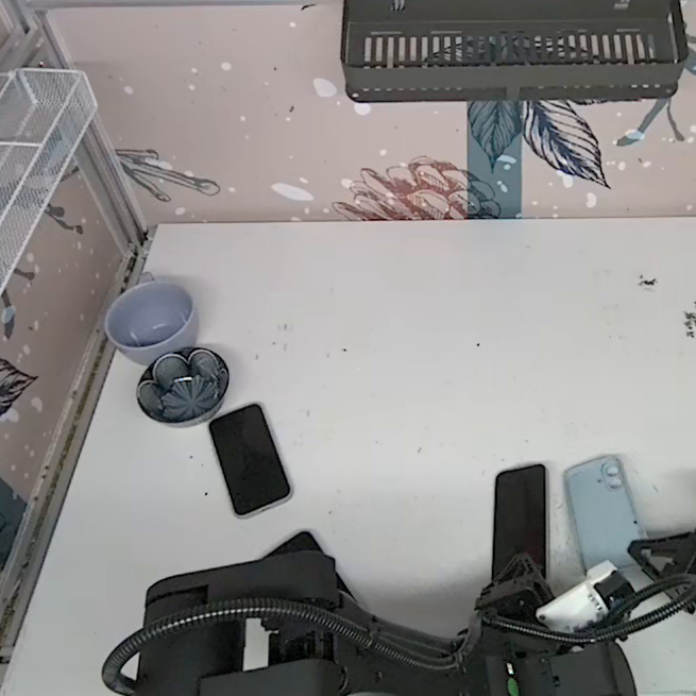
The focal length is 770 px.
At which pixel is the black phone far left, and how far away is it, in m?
(256, 477), 0.958 m
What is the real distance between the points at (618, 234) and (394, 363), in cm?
42.4
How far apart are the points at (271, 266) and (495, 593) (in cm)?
67.4
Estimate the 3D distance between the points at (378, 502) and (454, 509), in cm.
9.3
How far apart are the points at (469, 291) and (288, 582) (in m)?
0.730
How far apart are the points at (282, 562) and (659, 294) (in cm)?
82.1
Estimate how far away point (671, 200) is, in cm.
127.5
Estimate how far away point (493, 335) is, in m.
1.114
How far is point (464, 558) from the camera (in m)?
0.887
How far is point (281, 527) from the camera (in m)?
0.926
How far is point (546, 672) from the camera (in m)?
0.639
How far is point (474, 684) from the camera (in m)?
0.568
